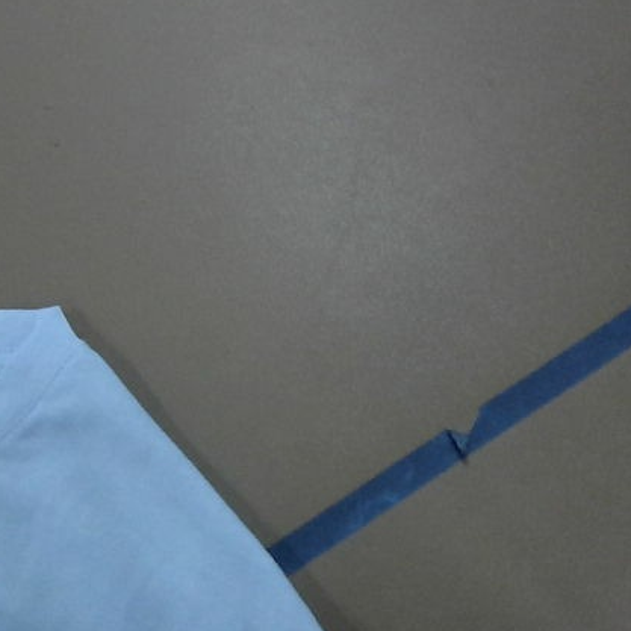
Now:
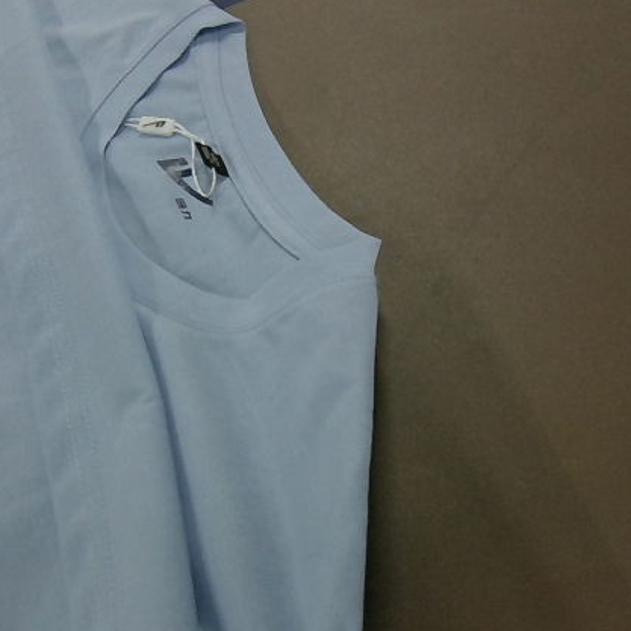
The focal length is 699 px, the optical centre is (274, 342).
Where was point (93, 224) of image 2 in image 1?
out of view
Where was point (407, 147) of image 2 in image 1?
out of view
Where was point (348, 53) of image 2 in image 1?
out of view
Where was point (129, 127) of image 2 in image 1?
out of view
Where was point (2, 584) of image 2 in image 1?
out of view
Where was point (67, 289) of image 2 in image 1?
out of view
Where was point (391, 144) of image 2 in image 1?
out of view
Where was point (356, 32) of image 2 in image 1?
out of view
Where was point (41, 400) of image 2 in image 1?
out of view
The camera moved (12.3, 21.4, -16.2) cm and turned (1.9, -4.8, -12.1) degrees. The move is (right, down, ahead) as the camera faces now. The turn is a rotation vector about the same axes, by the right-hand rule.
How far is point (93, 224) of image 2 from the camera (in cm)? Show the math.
Match in image 1: out of view, so can't triangulate
Estimated depth: about 30.7 cm
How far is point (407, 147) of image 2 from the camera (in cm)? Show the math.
Match in image 1: out of view, so can't triangulate
Estimated depth: about 29.5 cm
